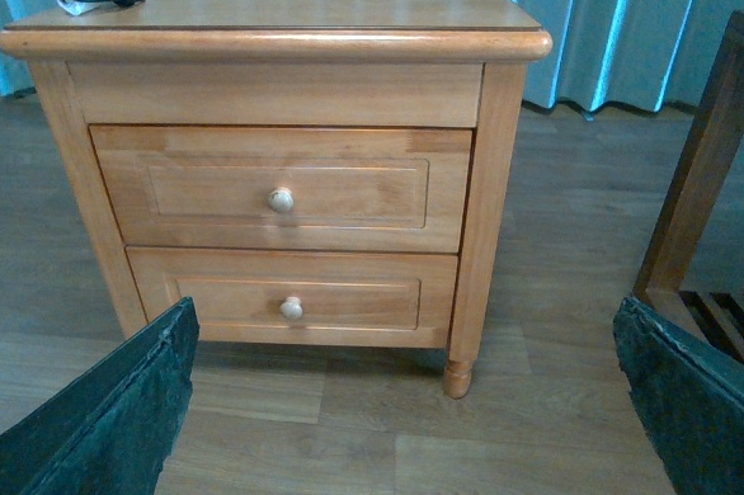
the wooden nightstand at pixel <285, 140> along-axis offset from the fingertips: 0.37 m
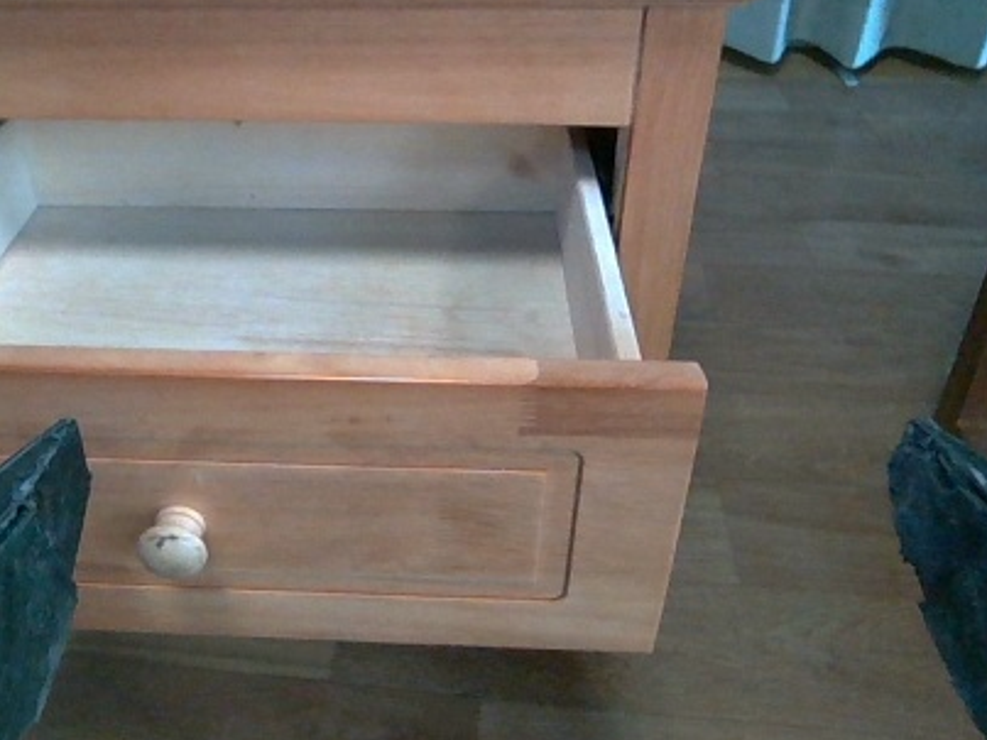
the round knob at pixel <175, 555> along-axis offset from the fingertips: 0.16 m
